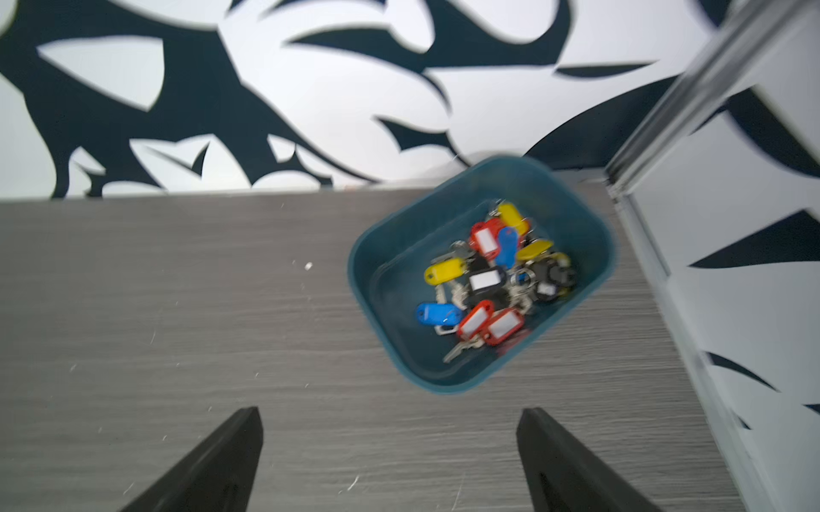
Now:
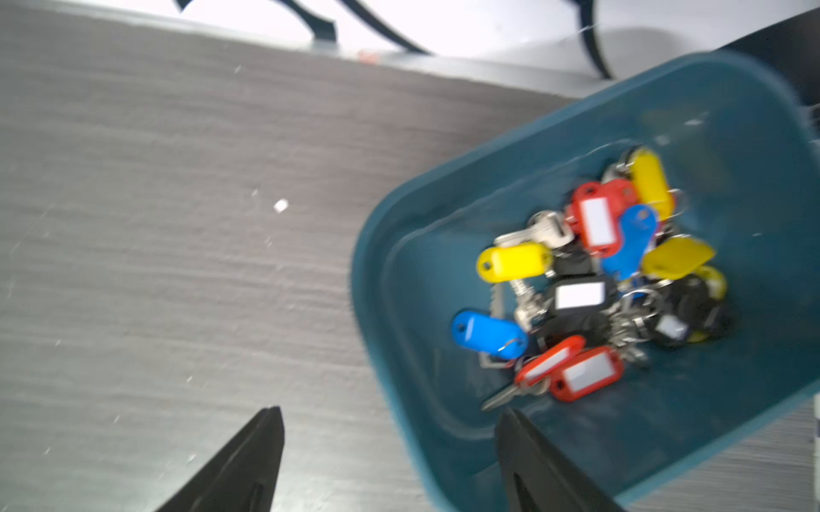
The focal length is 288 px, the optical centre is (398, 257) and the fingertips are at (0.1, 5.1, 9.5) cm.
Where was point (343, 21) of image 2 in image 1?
[335, 175]
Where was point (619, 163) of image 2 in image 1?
[492, 211]
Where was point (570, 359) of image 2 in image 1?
[490, 319]
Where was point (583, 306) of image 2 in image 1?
[489, 286]
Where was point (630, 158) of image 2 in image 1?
[497, 207]
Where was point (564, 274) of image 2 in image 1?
[475, 271]
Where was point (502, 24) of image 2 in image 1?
[414, 162]
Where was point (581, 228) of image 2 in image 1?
[478, 246]
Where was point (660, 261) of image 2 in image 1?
[525, 253]
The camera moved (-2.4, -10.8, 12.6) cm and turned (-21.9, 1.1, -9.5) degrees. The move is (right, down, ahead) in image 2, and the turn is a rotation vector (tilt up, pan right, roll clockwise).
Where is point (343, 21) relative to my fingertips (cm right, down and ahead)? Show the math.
Match in image 1: (335, 175)
Lens distortion: small
Without the rotation = (335, 175) rotated by (21.9, -1.1, 9.5) degrees = (343, 20)
Shift in y = 20 - 21 = -1 px, too small to triangulate
Depth by eye ~ 20.9 cm
Right of the camera ~ -4.0 cm
Down from the camera ~ -16.0 cm
From the fingertips = (right, down, depth) - fingertips = (-4.0, -16.0, 20.9) - (0.1, 5.1, 9.5) = (-4.1, -21.1, 11.4) cm
Between the fingers? no
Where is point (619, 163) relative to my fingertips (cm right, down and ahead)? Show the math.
Match in image 1: (492, 211)
Lens distortion: small
Without the rotation = (492, 211) rotated by (21.9, -1.1, 9.5) degrees = (515, 105)
Shift in x = 515 - 619 = -104 px
Pixels from centre = 515 - 398 = 117 px
Depth = (focal length * move right - pixels from centre * move ahead) / shift = (288 * (-2.4) - 117 * 12.6) / (-104) = (-691.2 - 1474.2) / (-104) = -2165.4 / (-104) = 20.8 cm
Right of the camera ~ 16.0 cm
Down from the camera ~ -6.4 cm
From the fingertips = (right, down, depth) - fingertips = (16.0, -6.4, 20.8) - (0.1, 5.1, 9.5) = (15.9, -11.5, 11.3) cm
Between the fingers? no
